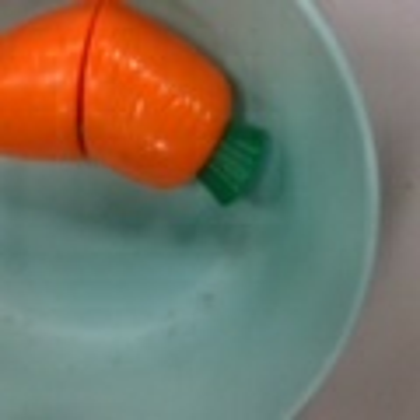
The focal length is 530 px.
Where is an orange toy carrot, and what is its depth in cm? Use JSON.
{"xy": [106, 82], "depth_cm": 10.9}
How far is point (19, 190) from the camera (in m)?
0.148
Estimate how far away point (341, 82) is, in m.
0.096
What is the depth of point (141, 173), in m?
0.120
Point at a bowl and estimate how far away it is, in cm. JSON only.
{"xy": [120, 299], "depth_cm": 15.3}
